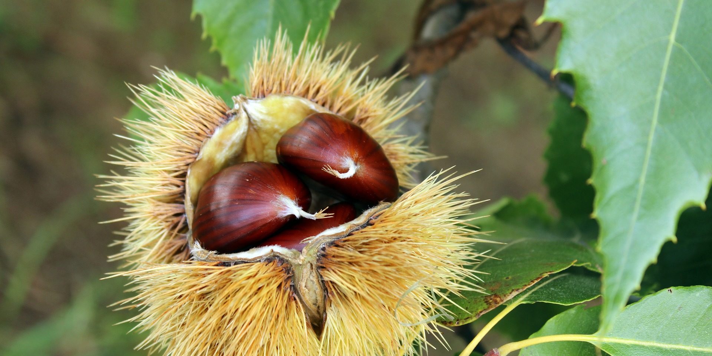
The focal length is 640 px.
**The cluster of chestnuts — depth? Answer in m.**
around 0.145 m

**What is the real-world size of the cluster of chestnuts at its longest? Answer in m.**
around 0.046 m

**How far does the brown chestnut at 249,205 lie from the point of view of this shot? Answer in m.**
around 0.140 m

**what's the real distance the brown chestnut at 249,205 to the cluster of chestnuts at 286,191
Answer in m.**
around 0.009 m

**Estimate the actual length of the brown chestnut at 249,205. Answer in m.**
around 0.027 m

